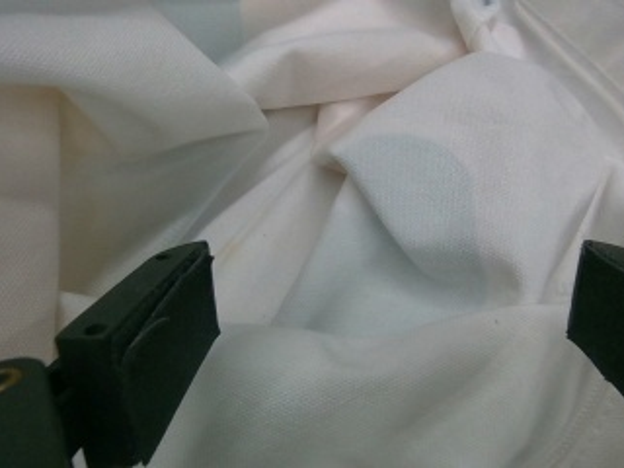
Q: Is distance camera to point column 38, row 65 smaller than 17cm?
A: yep
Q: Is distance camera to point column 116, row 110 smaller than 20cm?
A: yep
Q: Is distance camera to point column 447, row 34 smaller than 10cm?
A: nope
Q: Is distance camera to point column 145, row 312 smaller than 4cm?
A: nope
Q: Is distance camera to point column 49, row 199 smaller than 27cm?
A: yep
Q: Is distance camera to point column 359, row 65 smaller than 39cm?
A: yep
